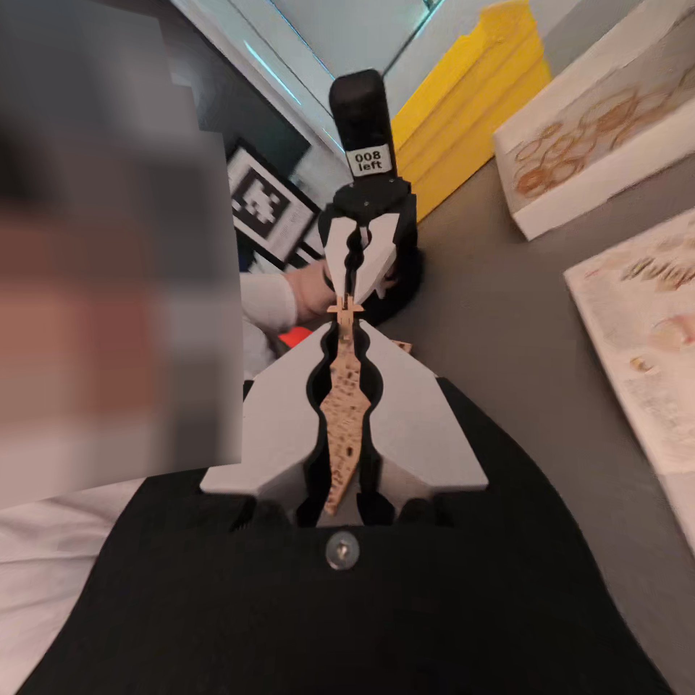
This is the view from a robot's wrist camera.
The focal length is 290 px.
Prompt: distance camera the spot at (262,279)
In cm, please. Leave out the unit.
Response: 53

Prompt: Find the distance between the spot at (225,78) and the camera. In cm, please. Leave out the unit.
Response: 114

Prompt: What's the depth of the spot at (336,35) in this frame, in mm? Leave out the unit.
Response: 2085

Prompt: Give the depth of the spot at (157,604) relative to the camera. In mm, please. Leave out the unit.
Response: 44

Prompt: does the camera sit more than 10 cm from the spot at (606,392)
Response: yep

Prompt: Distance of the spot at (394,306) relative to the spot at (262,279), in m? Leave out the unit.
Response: 0.27

